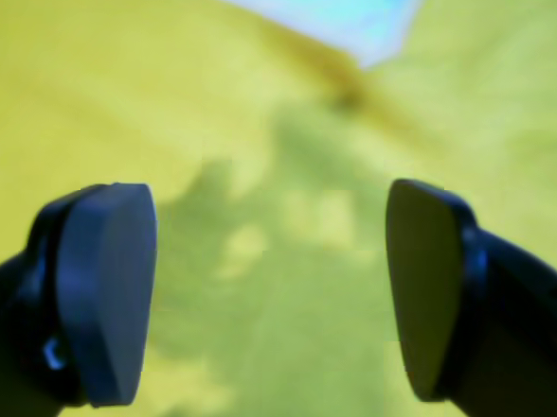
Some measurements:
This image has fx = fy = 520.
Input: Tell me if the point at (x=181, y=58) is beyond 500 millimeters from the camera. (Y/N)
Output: N
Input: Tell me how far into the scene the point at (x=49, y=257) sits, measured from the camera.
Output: The camera sees the point at (x=49, y=257) at a depth of 81 millimeters.
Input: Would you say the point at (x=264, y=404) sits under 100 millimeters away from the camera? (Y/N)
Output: N
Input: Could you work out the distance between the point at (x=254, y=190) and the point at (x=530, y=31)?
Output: The straight-line distance between the point at (x=254, y=190) and the point at (x=530, y=31) is 173 millimeters.
